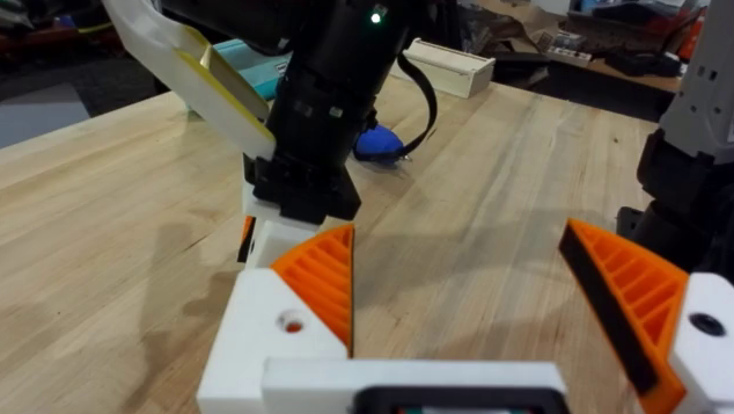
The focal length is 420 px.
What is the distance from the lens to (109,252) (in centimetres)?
39.2

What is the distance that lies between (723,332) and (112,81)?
258.4cm

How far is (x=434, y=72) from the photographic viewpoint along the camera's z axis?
2.753 feet

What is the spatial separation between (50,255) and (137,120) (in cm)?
29.2

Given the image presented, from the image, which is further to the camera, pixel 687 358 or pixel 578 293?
pixel 578 293

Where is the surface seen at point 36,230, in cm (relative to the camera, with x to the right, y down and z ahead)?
(-32.2, 2.3, 40.7)

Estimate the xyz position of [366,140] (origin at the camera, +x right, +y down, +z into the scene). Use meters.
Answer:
(-0.001, -0.089, 0.568)

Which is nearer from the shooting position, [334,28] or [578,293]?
[334,28]

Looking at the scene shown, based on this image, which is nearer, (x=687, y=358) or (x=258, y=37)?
(x=687, y=358)

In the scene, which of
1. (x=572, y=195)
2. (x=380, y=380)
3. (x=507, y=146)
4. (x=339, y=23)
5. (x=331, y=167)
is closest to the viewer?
(x=380, y=380)

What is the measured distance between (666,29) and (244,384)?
174.6 cm

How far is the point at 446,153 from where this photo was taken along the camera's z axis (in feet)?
2.062

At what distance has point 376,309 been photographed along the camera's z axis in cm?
37.1

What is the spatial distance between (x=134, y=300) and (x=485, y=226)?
0.365 metres

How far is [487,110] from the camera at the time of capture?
2.582 ft

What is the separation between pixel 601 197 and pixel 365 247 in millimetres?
349

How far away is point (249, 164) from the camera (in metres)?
0.259

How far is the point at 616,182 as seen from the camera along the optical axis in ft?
1.998

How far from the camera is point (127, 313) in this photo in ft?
1.112

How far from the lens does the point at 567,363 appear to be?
1.133ft

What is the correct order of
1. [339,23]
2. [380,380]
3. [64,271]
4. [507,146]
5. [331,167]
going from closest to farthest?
1. [380,380]
2. [339,23]
3. [331,167]
4. [64,271]
5. [507,146]

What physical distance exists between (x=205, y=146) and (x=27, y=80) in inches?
83.38

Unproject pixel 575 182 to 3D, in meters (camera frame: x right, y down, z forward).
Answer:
(0.294, -0.034, 0.597)
